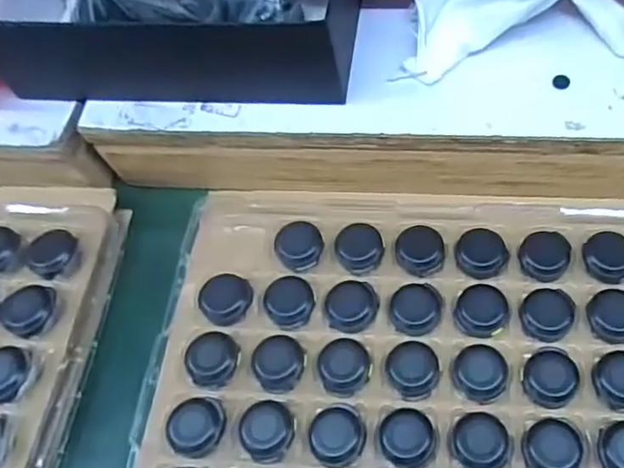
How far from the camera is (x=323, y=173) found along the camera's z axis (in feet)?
1.172

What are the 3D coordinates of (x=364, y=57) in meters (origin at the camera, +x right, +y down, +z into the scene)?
(0.033, -0.109, 0.350)

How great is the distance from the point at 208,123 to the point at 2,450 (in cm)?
20.0

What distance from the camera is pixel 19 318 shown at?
1.125 ft

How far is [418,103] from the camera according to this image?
0.324m

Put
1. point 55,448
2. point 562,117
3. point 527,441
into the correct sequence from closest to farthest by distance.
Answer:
point 527,441 < point 562,117 < point 55,448

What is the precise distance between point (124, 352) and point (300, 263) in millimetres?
129

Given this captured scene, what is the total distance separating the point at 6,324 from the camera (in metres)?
0.345

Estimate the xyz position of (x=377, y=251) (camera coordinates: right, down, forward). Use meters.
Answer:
(0.040, 0.010, 0.339)

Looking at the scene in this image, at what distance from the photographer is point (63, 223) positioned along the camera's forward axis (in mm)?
374

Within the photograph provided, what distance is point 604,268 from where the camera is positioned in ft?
1.005

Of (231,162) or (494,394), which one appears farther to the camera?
(231,162)

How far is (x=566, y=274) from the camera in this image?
30.9 centimetres

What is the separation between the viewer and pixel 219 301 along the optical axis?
34.3 centimetres

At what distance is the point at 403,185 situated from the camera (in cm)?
35.4

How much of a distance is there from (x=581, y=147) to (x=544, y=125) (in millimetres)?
24

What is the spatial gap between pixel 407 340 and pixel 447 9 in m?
0.188

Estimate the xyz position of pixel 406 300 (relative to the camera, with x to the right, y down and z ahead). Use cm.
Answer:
(5.5, 3.8, 32.2)

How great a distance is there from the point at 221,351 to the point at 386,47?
206mm

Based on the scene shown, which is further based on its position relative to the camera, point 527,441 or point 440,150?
point 440,150

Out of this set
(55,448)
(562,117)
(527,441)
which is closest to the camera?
(527,441)

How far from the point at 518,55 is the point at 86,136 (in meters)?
0.261

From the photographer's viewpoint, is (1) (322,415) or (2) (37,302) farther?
(2) (37,302)
